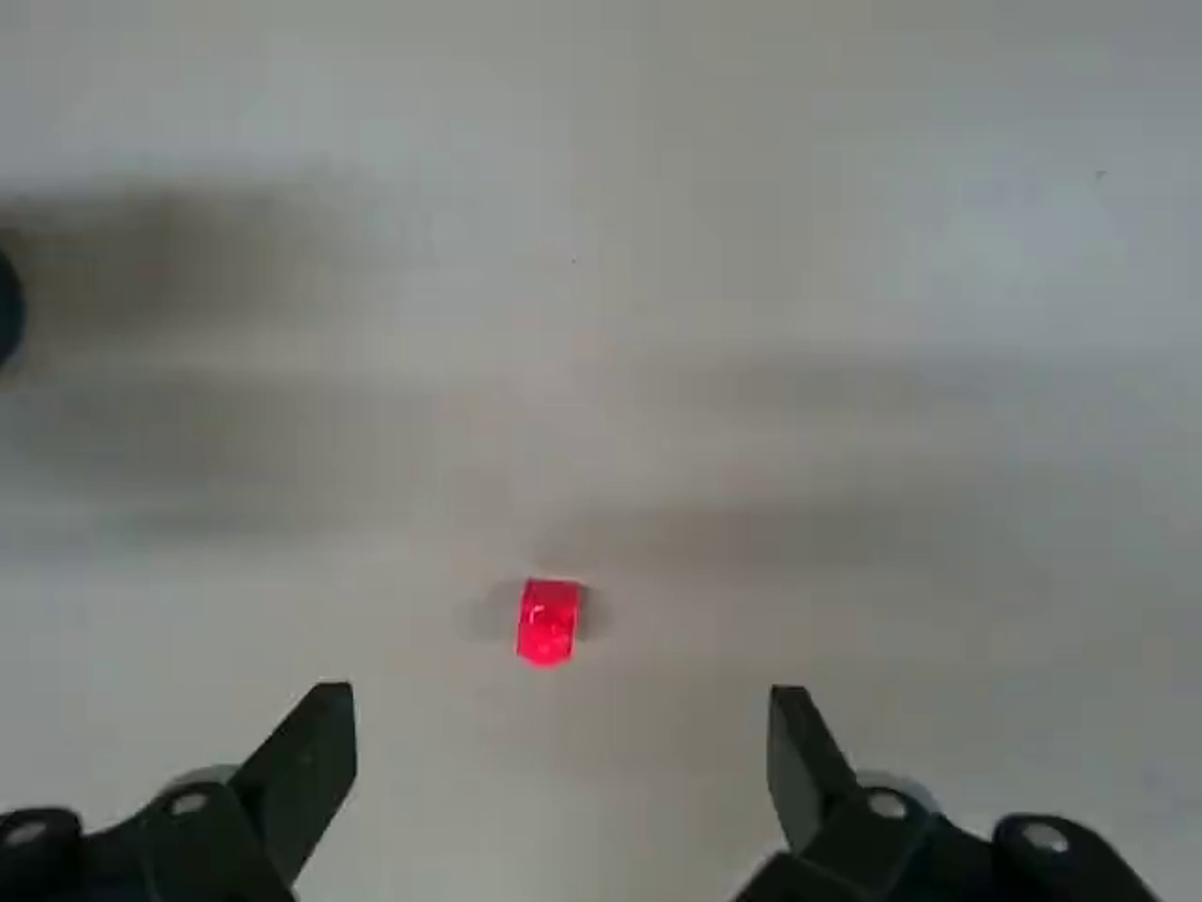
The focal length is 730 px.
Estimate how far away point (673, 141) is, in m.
0.37
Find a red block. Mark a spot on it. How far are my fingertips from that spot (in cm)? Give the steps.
Where the fingertips would meet: pixel (565, 698), depth ≈ 15.6 cm
Red block: pixel (549, 619), depth ≈ 39.8 cm
Ahead = object depth − fingertip depth = 39.8 − 15.6 = 24.2 cm
Right of the fingertips ≈ -2.2 cm
Down from the fingertips ≈ 3.5 cm
Distance = √(ahead² + right² + down²) = √(24.2² + (-2.2)² + 3.5²) = 24.6 cm
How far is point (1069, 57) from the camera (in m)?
0.36
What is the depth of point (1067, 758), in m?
0.44
